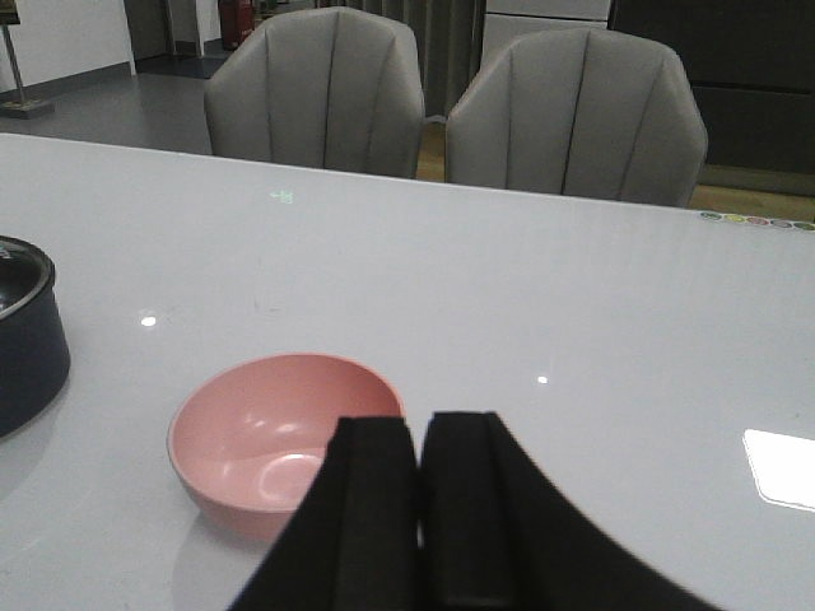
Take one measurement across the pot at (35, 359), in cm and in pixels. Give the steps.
True size ≈ 12.5 cm
Edge pixels: (35, 246), (35, 415)
Size in the image = 415 − 246 = 169 px
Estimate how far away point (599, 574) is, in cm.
7.1
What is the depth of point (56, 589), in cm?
32.9
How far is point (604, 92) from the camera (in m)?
1.22
